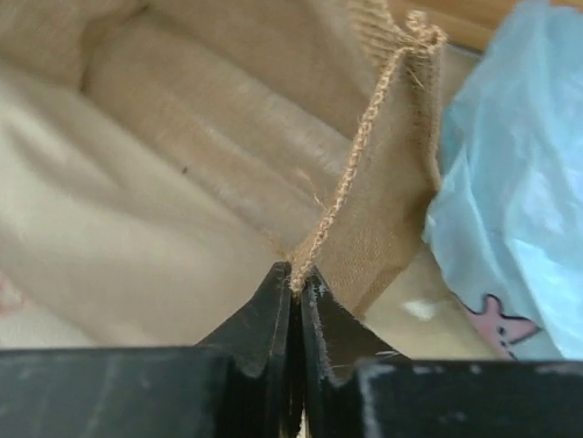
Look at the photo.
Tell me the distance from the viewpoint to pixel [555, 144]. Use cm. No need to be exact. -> 21 centimetres from the camera.
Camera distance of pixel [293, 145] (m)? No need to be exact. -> The depth is 0.36 metres.
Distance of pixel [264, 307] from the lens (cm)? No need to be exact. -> It's roughly 10 centimetres from the lens.
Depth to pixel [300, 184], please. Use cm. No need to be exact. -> Looks like 36 centimetres.
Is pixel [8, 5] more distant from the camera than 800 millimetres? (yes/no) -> No.
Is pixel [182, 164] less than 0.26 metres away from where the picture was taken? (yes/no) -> No.
